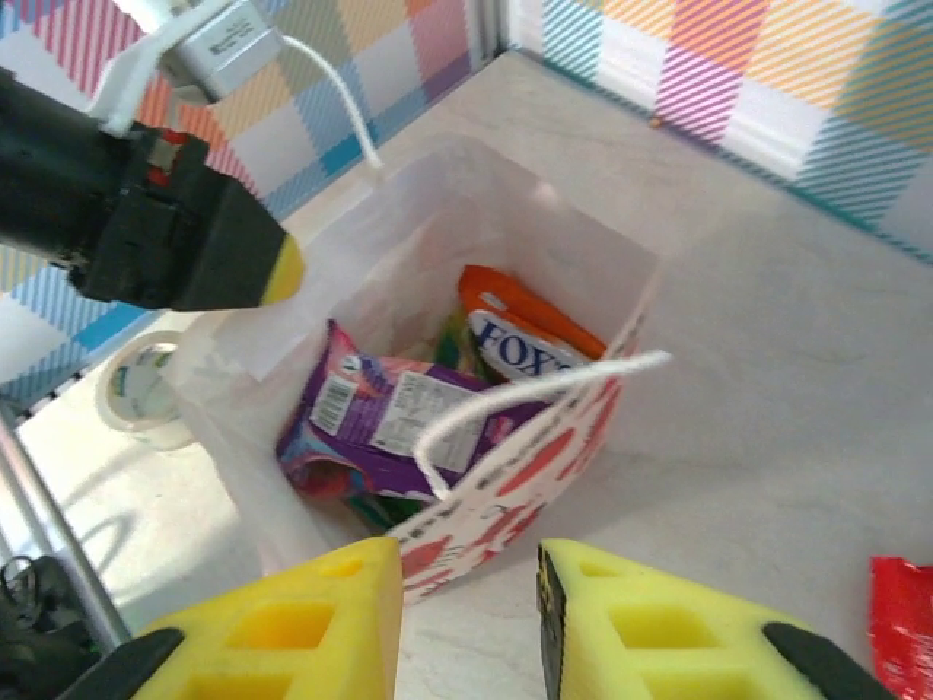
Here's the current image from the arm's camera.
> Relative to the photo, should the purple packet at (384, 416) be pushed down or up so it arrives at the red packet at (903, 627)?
Down.
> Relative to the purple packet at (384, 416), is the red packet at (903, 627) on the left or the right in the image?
Right.
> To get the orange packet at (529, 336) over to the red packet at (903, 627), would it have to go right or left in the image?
Right.
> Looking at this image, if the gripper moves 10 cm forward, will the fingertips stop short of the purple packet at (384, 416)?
Yep.
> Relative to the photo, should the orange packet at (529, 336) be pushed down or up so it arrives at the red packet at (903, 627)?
Down.
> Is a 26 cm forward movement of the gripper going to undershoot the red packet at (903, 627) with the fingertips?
Nope.
